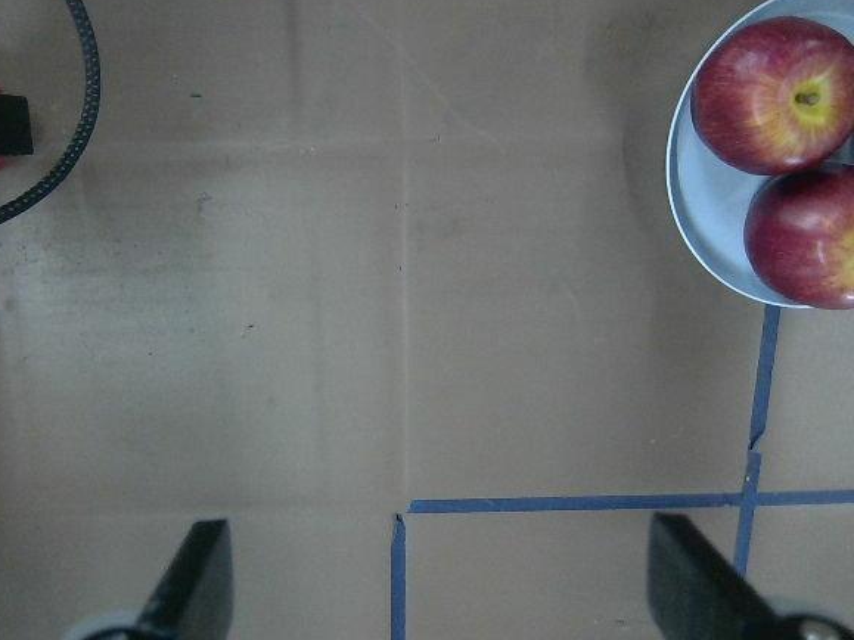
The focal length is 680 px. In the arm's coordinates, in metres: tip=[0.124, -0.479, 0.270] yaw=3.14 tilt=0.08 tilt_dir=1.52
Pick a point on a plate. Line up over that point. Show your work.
Plate: at (711, 193)
Where the gripper would land: (407, 304)
Offset right in the image ≈ 0.183 m
Offset up in the image ≈ 0.066 m
Image right, in the arm's axes = (cos(yaw), sin(yaw)) = (cos(3.14), sin(3.14)) = (-1.000, 0.002)
Image up, in the arm's axes = (-sin(yaw), cos(yaw)) = (-0.002, -1.000)
Move = offset right × image right + offset up × image up = 0.183 × (-1.000, 0.002) + 0.066 × (-0.002, -1.000) = (-0.183, -0.066) m
Target = tip + move = (0.124, -0.479) + (-0.183, -0.066) = (-0.059, -0.545) m
Distance to move = √((-0.183)² + (-0.066)²) = 0.195 m
Lined up already (within 0.02 m)? 0.195 ≥ 0.02, so no
